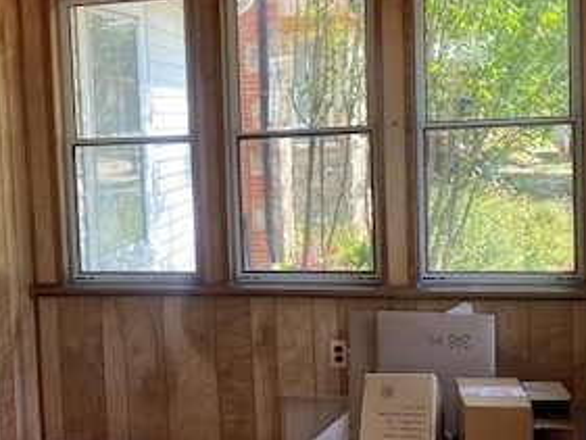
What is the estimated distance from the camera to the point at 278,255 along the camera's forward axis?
4130 millimetres

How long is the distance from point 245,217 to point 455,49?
108cm

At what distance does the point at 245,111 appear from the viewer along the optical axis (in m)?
4.07

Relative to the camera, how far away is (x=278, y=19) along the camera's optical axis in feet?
13.2

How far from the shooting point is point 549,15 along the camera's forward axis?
3.85m

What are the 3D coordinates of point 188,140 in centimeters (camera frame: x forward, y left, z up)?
(410, 45, 34)

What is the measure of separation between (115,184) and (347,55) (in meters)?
1.15

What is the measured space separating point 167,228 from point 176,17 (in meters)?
0.91

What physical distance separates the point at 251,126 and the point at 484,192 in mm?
972

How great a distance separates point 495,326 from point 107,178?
173 centimetres

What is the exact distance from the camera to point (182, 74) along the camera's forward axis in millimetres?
4123

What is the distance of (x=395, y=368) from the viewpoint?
3.79 meters

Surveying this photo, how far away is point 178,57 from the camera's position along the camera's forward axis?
13.5ft

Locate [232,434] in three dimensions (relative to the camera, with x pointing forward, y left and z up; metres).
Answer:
(4.16, 0.26, -0.92)

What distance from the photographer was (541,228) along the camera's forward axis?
12.9 feet

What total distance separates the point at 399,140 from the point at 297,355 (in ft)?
3.19

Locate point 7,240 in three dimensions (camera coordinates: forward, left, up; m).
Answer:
(4.02, 1.22, -0.09)

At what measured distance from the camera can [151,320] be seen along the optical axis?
416 cm
